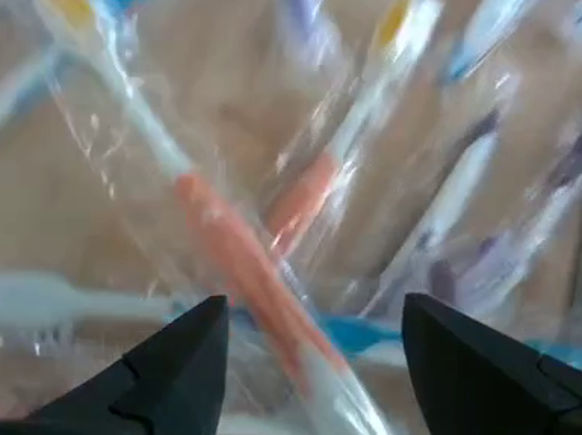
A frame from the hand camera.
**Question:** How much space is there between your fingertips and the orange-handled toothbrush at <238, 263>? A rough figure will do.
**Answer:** approx. 25 millimetres

